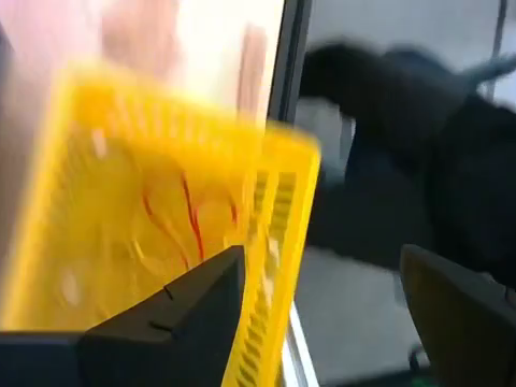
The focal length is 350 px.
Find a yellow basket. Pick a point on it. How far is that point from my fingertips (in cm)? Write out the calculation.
Where the fingertips would meet: at (326, 257), depth ≈ 11.0 cm
Yellow basket: at (168, 183), depth ≈ 18.8 cm
Forward = object depth - fingertip depth = 18.8 - 11.0 = 7.8 cm
Right of the fingertips ≈ -7.8 cm
Down from the fingertips ≈ -2.6 cm
Straight-line distance = √(forward² + right² + down²) = √(7.8² + (-7.8)² + (-2.6)²) = 11.3 cm
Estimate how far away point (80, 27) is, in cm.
16.2
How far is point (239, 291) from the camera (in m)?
0.095
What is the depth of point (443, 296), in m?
0.083
